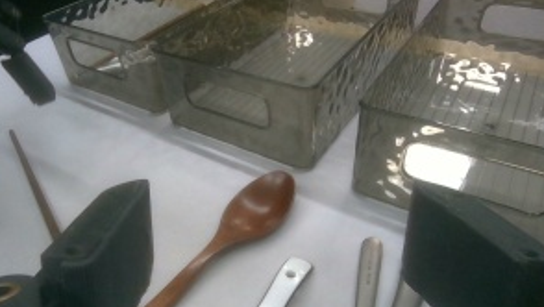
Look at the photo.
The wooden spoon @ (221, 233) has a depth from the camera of 263 mm.
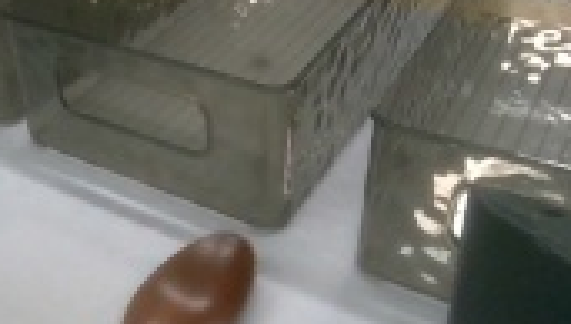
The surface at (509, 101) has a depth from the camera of 420 mm.
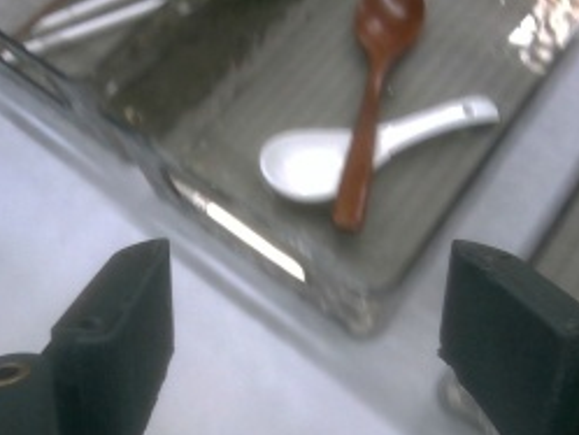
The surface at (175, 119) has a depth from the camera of 305 mm.
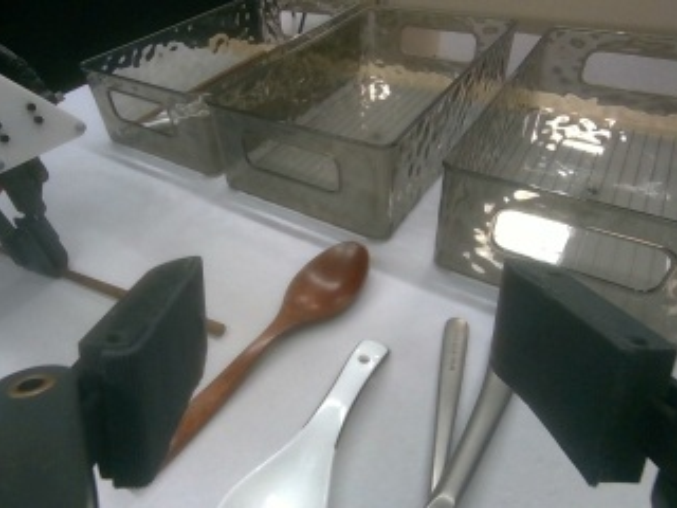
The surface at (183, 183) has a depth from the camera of 393 mm.
